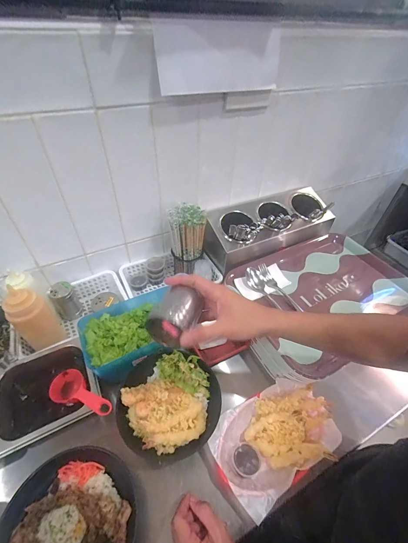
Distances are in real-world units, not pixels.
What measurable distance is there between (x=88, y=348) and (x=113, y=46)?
522 millimetres

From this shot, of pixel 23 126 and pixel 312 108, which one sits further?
pixel 312 108

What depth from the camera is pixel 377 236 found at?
1.290 meters

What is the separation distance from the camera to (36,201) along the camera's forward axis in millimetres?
512

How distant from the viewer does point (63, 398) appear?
1.606 feet

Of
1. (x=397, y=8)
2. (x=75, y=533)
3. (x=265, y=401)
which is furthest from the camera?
(x=397, y=8)

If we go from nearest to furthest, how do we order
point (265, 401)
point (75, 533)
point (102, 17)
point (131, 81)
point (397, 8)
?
point (75, 533), point (102, 17), point (131, 81), point (265, 401), point (397, 8)

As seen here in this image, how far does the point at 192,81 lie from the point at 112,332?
666mm

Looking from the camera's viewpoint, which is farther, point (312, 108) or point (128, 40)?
point (312, 108)

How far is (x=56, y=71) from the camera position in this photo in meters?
0.410

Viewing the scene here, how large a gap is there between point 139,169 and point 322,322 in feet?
1.533

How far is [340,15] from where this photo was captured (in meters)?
0.545

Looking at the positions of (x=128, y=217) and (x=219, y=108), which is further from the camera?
(x=128, y=217)

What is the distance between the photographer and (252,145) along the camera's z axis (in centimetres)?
70.2

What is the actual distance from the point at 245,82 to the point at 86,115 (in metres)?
0.412

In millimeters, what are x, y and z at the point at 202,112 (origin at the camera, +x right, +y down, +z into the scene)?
(-4, -335, 544)

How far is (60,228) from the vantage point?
1.873 ft

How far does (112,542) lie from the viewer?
356 mm

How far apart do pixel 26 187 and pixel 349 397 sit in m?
0.776

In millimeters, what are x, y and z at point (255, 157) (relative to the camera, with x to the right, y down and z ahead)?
(145, -324, 736)

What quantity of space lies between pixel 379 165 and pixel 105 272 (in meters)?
1.123

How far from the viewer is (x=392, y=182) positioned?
1078mm

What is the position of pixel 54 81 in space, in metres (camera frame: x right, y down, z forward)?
(-0.243, -0.308, 0.419)
